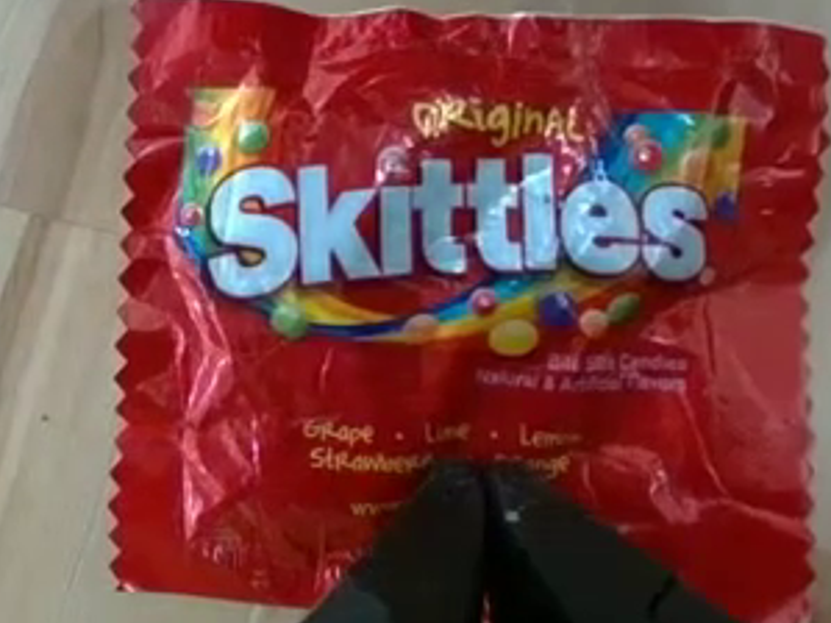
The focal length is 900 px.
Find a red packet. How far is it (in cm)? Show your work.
Position in the image: (471, 209)
Endpoints: (127, 299), (804, 331)
Size in pixels = √((804 - 127)² + (331 - 299)²) = 678 px
Actual size ≈ 7.1 cm
Distance from the camera = focal length · actual size / size in pixels = 900 · 7.1 / 678 = 9.4 cm
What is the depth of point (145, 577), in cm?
9.6
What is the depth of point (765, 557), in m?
0.090
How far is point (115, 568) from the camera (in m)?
0.096
